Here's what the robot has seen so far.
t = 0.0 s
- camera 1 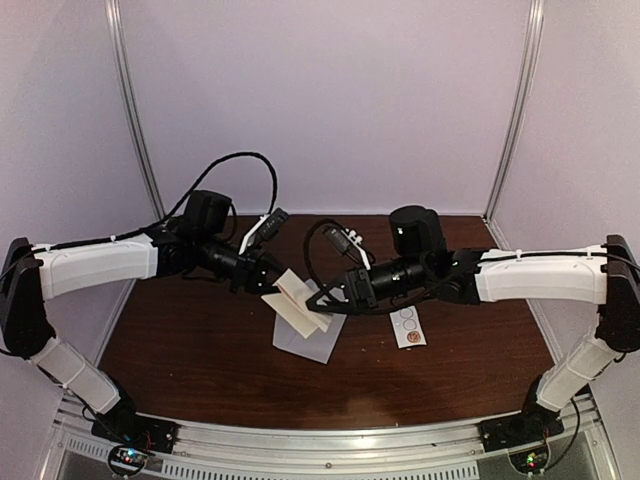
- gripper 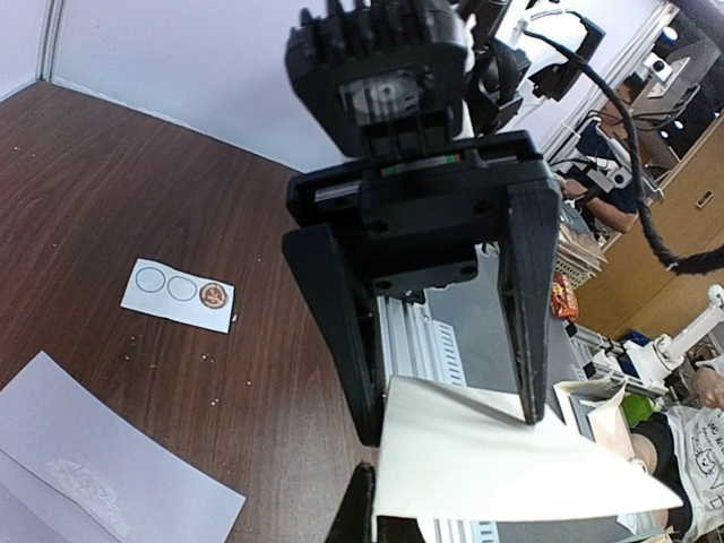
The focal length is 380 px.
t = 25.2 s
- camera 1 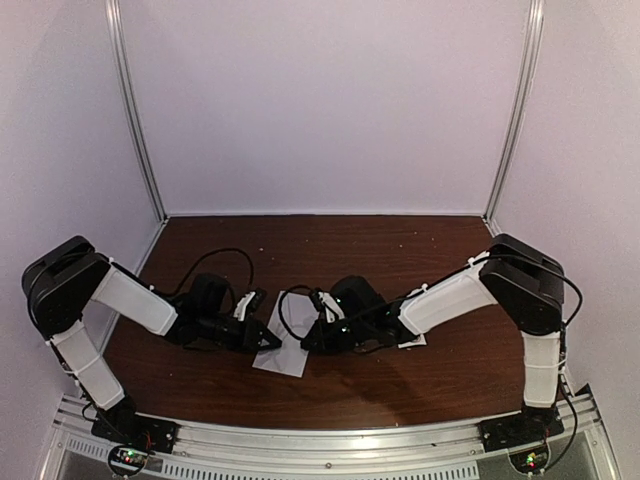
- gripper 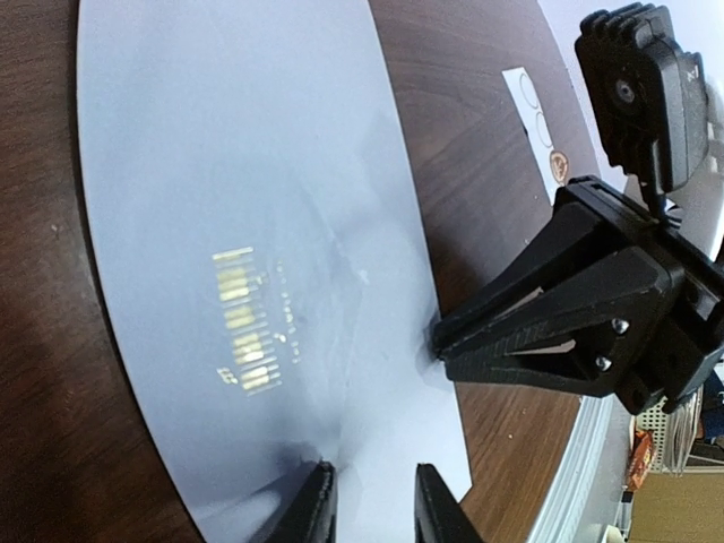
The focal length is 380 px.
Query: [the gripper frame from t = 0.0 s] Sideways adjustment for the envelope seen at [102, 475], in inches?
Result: left: 8.1 in
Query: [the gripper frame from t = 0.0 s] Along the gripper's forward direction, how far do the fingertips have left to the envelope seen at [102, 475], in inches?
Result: 2.7 in
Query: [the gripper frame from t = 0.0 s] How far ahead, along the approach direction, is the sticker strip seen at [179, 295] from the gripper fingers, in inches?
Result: 10.2 in
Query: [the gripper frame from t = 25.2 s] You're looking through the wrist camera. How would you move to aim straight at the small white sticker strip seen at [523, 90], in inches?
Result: right: 4.9 in and up: 4.8 in
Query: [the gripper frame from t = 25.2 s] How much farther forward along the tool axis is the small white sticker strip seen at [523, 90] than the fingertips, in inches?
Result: 10.1 in
